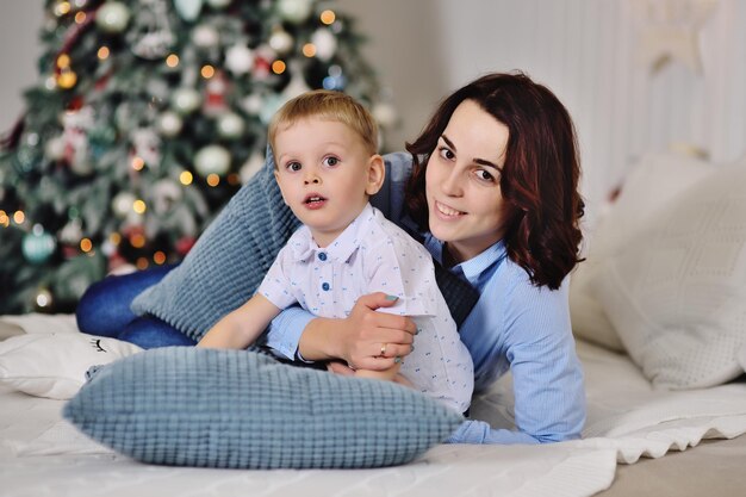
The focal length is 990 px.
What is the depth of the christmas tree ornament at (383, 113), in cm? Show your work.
Endpoints: (372, 115), (397, 115)
Real size ≈ 10.0 cm
Size in the image = 397 − 372 = 25 px
Depth = focal length × real size / size in the image = 990 × 10.0 / 25 = 396.0 cm
